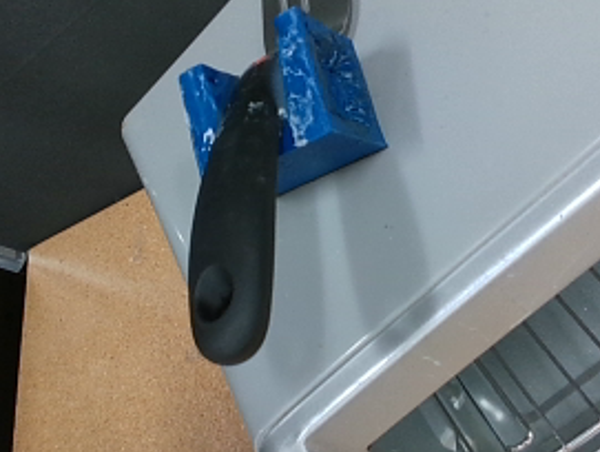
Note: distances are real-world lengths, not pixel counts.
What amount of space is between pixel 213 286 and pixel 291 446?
7.7cm

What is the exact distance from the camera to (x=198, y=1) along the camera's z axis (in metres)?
0.52

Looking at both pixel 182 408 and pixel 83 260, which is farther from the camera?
pixel 83 260

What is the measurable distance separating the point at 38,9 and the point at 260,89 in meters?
0.37

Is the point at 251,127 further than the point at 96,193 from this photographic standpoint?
No

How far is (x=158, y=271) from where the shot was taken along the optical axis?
2.193 ft

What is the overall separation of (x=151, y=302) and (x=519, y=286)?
50.9 cm

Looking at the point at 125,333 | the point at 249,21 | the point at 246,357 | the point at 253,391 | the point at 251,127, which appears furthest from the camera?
the point at 125,333

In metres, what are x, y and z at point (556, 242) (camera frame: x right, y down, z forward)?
(0.072, 0.005, 0.191)

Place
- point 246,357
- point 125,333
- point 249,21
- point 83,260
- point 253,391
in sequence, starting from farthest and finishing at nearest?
point 83,260 → point 125,333 → point 249,21 → point 253,391 → point 246,357

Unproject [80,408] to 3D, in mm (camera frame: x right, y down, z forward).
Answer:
(-212, 177, 663)

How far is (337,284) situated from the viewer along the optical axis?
22.3cm

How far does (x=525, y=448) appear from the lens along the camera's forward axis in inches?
11.21

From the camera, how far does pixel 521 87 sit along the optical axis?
205 mm

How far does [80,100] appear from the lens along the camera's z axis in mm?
594

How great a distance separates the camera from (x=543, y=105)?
0.20 meters

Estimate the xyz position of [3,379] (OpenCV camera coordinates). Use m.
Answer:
(-0.318, 0.165, 0.735)

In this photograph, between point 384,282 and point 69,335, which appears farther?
point 69,335

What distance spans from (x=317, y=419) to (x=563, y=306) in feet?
0.46

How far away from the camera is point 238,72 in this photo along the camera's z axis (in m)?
0.30

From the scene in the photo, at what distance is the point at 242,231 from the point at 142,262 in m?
0.54

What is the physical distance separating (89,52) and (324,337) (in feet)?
1.35

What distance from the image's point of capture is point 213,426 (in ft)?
1.82
